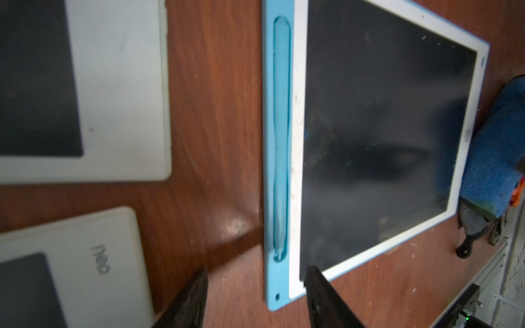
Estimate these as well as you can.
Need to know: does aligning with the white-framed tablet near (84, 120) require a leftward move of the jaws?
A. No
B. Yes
B
